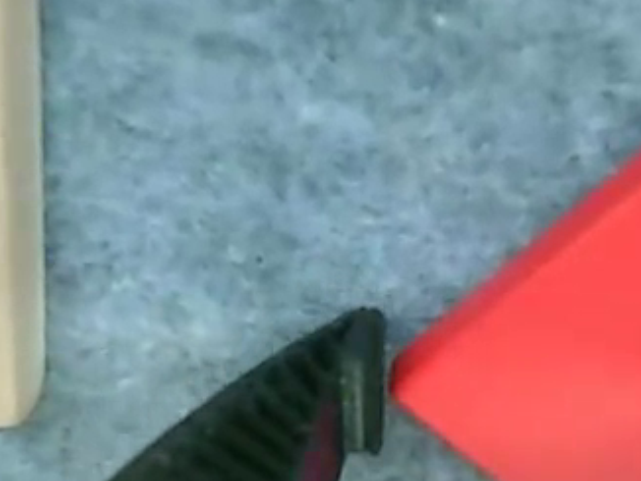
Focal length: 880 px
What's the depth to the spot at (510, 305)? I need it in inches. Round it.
4
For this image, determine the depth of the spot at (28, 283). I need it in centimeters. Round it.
12
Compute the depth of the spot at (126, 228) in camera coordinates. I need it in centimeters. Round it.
12
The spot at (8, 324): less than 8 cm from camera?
No
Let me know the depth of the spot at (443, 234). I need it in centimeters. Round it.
11
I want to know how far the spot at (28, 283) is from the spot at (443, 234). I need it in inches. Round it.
2
